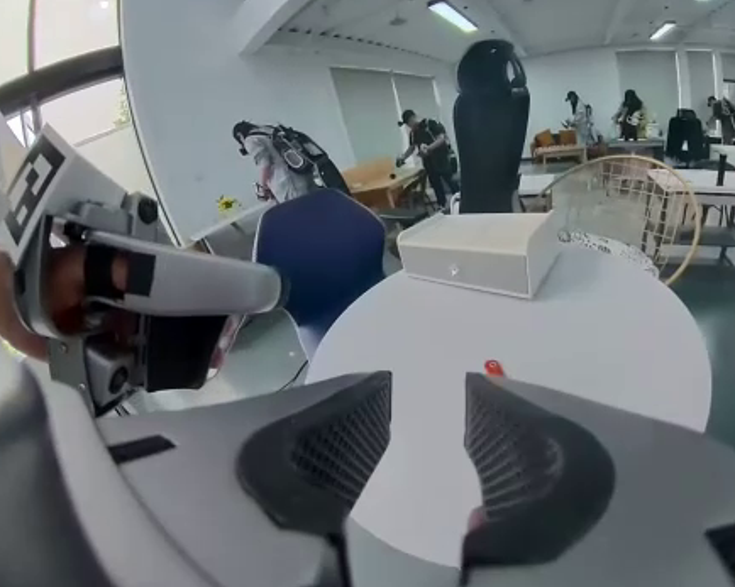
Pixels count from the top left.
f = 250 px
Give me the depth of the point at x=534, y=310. It's about 28.0 centimeters away.
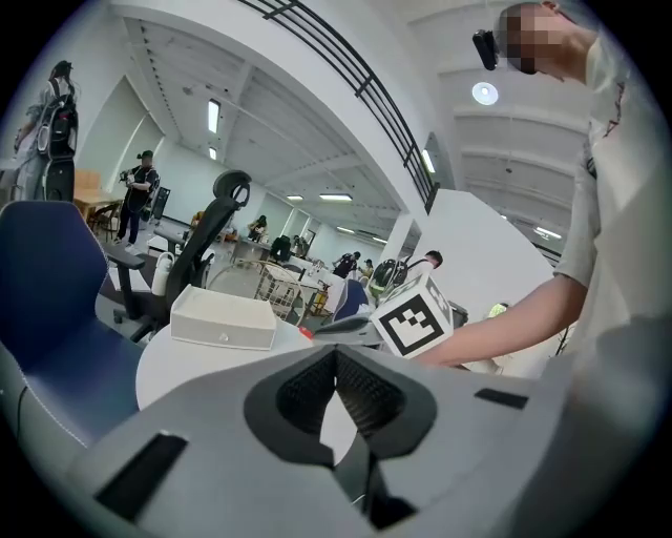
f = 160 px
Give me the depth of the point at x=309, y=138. It's about 224.4 centimeters away.
